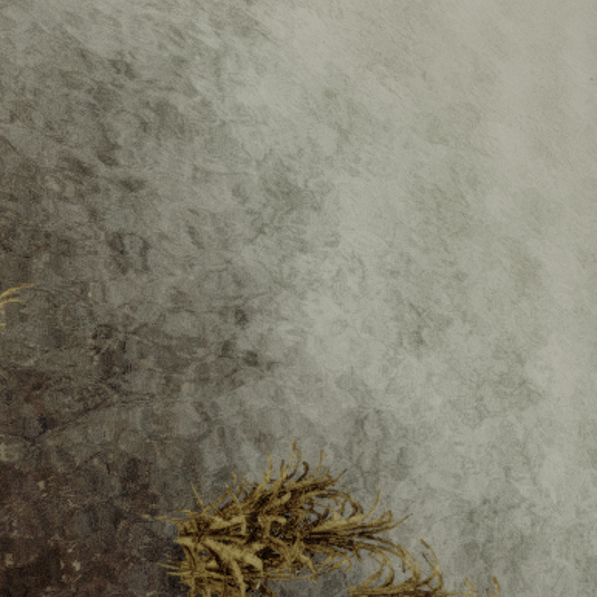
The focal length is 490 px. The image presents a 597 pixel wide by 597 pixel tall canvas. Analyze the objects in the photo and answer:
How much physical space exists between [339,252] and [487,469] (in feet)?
12.3

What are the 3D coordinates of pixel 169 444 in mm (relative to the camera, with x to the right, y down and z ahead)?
(-1147, 1342, 4815)

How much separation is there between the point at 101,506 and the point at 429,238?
5.88 m

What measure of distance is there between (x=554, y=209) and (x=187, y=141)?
861 centimetres

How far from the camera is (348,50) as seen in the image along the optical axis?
8696 mm

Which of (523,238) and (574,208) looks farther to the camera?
(574,208)

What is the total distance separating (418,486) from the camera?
6.09 metres

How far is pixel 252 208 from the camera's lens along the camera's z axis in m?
6.33

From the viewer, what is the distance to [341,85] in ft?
26.9

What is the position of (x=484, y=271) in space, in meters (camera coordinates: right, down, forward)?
(3.38, -0.49, 8.51)

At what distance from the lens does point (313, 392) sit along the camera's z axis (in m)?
5.81

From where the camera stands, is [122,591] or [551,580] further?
[551,580]

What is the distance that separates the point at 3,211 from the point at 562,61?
16083 millimetres

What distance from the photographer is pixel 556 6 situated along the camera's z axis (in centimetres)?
1616

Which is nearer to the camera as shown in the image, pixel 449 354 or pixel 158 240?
pixel 158 240

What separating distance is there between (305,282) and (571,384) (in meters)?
5.83

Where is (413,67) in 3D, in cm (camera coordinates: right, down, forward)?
(236, -468, 970)

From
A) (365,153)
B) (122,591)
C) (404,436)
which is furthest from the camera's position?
(365,153)

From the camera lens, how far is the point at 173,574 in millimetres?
4029

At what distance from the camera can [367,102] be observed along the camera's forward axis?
27.7 ft

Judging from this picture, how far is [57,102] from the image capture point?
18.1 feet

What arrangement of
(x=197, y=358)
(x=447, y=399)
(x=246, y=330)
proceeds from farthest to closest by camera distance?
(x=447, y=399) > (x=246, y=330) > (x=197, y=358)

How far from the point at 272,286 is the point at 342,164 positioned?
2.59 m
